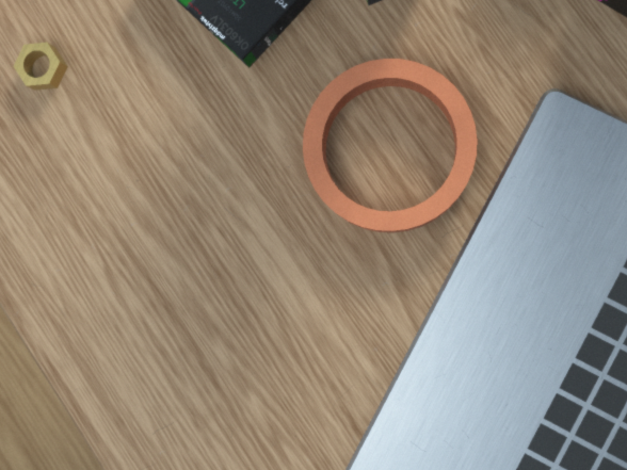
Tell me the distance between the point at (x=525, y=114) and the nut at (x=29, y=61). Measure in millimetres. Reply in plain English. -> Straight line: 302 millimetres.
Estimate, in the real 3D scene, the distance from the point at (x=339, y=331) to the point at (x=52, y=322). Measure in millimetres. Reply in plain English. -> Around 176 millimetres.
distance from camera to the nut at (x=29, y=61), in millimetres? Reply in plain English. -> Roughly 557 millimetres from the viewpoint.
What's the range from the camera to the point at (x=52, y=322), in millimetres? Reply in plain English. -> Around 555 millimetres.
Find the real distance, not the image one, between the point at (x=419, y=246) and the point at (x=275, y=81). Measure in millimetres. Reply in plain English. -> About 131 millimetres, straight-line.
